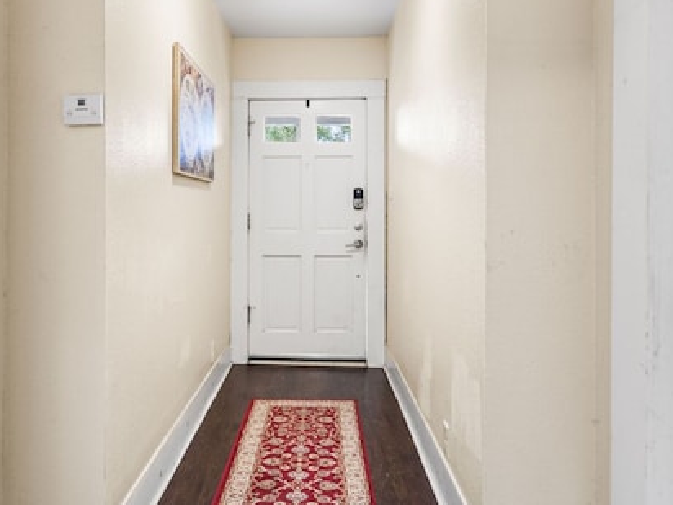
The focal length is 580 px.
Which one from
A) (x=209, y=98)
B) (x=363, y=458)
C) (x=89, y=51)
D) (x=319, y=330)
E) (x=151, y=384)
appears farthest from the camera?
(x=319, y=330)

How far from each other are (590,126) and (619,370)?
26.2 inches

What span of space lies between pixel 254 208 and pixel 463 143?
253 cm

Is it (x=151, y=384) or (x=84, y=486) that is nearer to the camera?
(x=84, y=486)

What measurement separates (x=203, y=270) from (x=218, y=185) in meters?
0.71

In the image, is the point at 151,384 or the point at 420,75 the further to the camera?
the point at 420,75

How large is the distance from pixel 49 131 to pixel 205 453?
5.39 feet

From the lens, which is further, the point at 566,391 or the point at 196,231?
the point at 196,231

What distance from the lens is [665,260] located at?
1.39m

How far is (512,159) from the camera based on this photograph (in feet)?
5.52

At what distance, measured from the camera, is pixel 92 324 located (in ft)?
5.53

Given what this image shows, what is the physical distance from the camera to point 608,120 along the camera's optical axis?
1576 millimetres

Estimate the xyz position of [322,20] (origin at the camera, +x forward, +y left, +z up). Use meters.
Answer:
(3.78, 0.09, 1.54)

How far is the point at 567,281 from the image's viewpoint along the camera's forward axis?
1.70m

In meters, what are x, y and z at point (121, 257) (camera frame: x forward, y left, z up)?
(1.82, 0.68, -0.01)

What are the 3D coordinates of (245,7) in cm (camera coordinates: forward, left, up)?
(352, 57, 153)

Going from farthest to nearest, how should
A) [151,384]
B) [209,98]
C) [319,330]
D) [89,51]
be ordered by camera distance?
1. [319,330]
2. [209,98]
3. [151,384]
4. [89,51]

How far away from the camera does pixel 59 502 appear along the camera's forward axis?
1.70 metres

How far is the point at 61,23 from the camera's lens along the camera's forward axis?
1.64 metres

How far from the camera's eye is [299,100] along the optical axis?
4.22 metres

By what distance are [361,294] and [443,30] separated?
7.86ft

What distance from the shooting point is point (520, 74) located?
65.5 inches

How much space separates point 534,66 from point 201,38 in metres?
2.06
